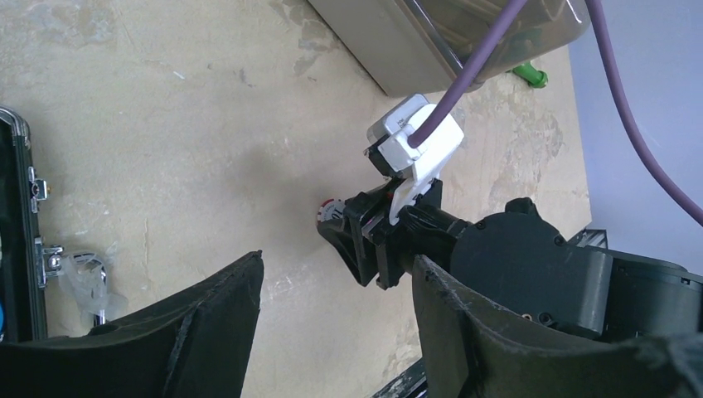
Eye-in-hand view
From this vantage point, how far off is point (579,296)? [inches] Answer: Approx. 6.0 inches
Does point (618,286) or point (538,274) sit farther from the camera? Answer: Point (618,286)
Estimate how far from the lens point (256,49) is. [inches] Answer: Approx. 12.9 inches
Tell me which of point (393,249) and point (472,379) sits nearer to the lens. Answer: Point (472,379)
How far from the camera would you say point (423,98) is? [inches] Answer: Approx. 8.9 inches
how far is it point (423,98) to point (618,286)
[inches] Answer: Approx. 6.3 inches
